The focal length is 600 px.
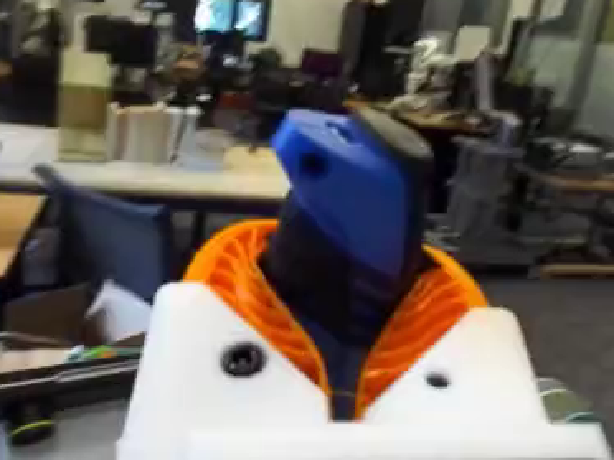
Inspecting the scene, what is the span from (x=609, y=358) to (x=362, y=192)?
3.438m

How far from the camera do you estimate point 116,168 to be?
2.379 metres

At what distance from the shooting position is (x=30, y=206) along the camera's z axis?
5.863ft

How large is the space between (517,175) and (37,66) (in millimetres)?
3837

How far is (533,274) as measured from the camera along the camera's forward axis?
13.873ft

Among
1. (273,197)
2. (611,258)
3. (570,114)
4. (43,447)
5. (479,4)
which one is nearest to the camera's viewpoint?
(43,447)

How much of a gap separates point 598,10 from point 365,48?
227.3cm

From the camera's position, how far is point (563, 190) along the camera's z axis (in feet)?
13.146

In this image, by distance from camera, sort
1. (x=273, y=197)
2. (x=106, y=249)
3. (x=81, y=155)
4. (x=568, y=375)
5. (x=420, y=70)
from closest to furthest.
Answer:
(x=106, y=249) → (x=273, y=197) → (x=81, y=155) → (x=568, y=375) → (x=420, y=70)

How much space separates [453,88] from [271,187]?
3.047 metres

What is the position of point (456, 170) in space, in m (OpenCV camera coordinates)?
(1.143, -0.455, 4.548)

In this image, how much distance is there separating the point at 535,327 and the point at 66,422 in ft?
11.168

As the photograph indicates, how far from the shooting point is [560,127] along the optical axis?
229.90 inches

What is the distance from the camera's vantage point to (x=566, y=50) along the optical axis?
18.931 feet

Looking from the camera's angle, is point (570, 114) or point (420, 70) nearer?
point (420, 70)

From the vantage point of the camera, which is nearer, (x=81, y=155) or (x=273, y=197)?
(x=273, y=197)

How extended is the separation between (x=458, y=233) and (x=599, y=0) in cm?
308.1

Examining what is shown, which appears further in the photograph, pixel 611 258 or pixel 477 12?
pixel 477 12

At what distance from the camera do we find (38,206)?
5.890 ft

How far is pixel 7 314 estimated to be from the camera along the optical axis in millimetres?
1054

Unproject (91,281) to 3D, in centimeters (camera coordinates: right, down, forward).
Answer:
(-57.8, 13.6, 166.6)

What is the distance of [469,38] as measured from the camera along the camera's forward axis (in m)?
5.714

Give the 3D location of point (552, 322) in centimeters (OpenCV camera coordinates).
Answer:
(142.9, 53.8, 348.8)
